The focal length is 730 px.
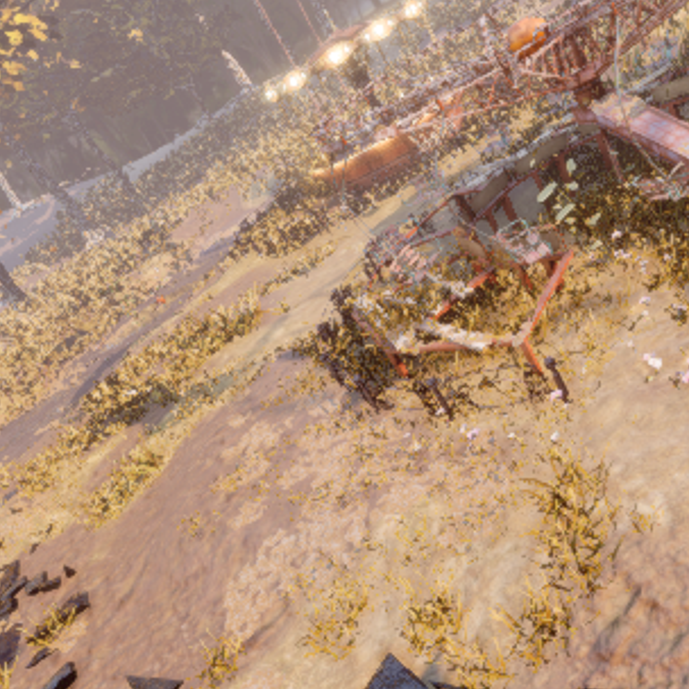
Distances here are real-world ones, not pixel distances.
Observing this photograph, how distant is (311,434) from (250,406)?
3.55m

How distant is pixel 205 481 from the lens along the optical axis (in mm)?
14024

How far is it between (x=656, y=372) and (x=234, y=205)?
44478 millimetres

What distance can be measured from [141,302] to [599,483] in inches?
1493

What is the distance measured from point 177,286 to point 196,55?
3859 centimetres

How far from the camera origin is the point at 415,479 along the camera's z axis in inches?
387

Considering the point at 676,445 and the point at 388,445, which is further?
the point at 388,445

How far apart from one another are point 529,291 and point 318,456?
15.9 feet

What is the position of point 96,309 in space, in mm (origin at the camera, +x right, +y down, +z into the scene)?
(-13598, -1517, 44641)

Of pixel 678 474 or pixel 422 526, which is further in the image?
pixel 422 526

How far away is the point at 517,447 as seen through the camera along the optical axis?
30.1 ft

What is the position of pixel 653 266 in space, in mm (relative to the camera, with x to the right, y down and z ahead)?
(5088, -1249, 11533)

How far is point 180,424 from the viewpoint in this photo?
1837 cm

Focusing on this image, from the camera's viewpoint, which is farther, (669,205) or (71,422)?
(71,422)

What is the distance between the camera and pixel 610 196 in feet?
48.1

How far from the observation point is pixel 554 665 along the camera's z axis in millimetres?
6284

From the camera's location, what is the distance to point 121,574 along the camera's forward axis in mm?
13363

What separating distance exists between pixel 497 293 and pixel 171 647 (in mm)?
8441

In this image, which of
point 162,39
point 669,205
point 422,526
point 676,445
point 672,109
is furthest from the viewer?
point 162,39

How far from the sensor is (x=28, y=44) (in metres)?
51.2

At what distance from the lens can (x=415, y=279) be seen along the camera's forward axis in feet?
42.9

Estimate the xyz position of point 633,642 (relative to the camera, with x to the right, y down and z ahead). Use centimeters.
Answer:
(259, 268, 590)

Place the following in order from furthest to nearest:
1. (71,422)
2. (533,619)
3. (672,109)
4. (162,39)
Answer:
(162,39) > (71,422) > (672,109) > (533,619)
